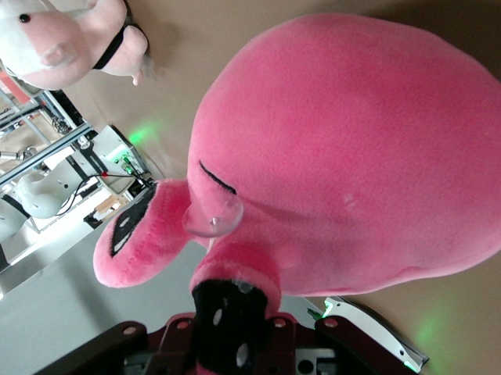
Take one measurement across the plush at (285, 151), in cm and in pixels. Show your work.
True span ≈ 12.3 cm
Opposite edges: (239, 52), (351, 294)
Span in pixels = √((351 - 239)² + (294 - 52)²) = 267 px
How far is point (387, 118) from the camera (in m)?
0.105
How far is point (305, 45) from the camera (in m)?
0.121
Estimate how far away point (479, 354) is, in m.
0.361
